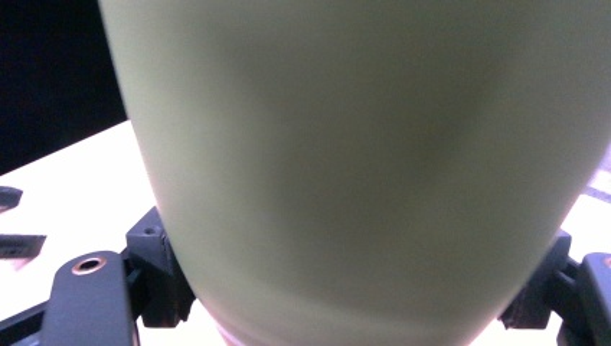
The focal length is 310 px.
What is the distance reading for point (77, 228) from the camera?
0.349 meters

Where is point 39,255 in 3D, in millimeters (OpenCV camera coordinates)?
(-274, 86, 321)

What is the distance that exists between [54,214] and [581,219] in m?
0.604

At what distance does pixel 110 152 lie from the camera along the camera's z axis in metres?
0.454

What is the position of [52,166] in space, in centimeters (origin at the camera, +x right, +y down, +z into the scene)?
(-35.1, -0.9, 43.2)

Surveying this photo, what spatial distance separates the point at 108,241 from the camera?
335 mm

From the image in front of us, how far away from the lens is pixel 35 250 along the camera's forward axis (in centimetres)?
30.5

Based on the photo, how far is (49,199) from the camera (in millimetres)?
385

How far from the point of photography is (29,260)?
1.042ft

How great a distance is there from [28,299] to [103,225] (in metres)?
0.091

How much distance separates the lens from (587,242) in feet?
1.061

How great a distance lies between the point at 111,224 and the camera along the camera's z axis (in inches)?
13.91

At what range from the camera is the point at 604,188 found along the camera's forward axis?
38.1cm

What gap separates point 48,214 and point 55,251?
0.067m

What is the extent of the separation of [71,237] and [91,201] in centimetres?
5.5

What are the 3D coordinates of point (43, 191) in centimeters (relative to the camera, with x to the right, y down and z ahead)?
(-33.3, 2.3, 39.6)
